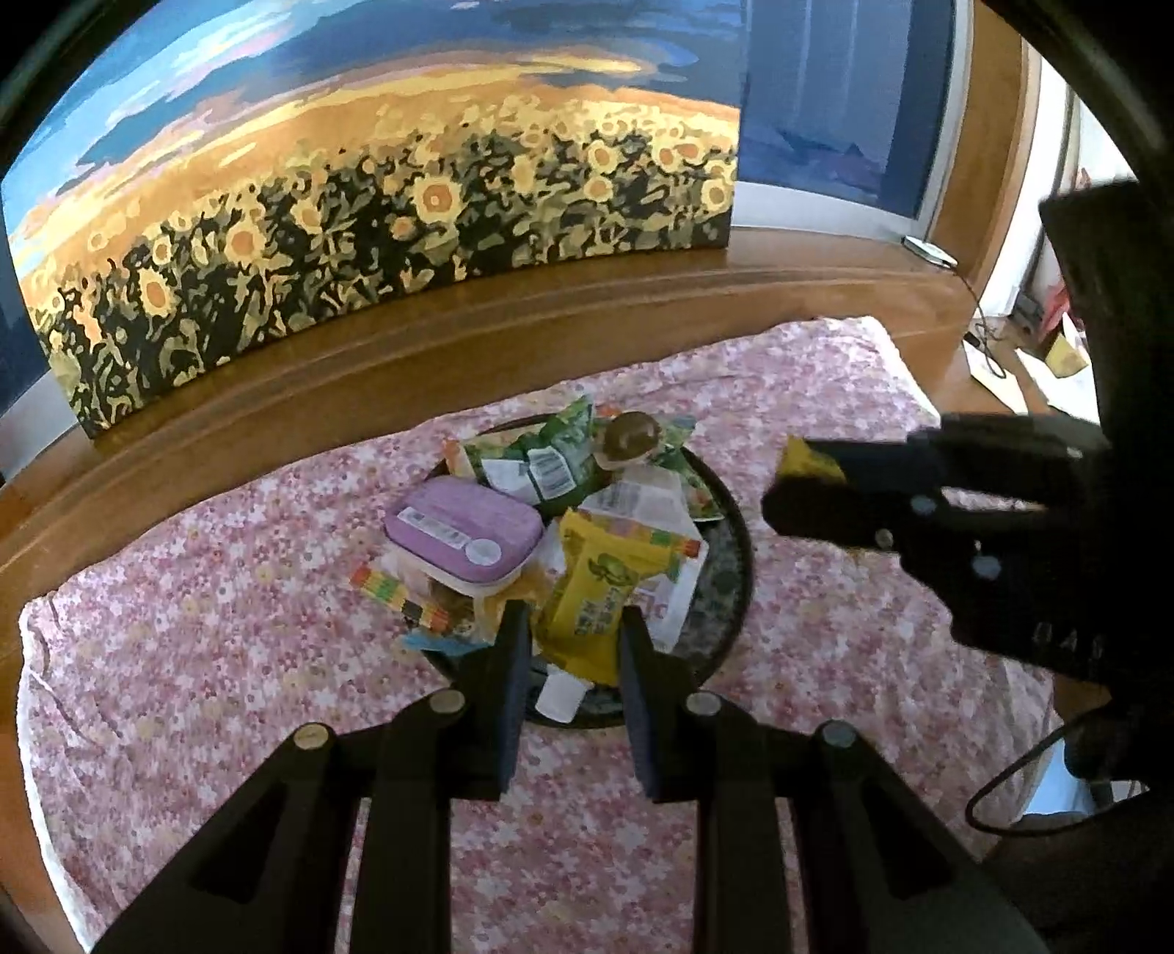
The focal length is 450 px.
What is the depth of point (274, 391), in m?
0.199
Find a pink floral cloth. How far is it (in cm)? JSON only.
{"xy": [577, 872], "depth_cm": 13.5}
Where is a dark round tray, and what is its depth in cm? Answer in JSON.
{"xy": [723, 594], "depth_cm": 20.9}
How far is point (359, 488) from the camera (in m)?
0.236
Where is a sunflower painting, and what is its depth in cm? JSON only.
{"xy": [393, 140], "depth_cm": 16.7}
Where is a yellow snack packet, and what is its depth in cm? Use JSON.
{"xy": [577, 627], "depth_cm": 11.3}
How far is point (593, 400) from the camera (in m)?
0.274
